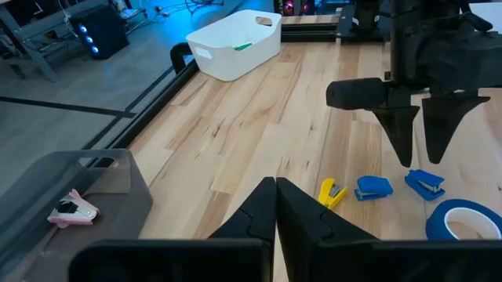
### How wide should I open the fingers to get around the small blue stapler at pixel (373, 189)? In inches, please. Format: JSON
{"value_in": 1.1}

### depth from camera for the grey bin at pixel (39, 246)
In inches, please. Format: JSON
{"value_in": 12.3}

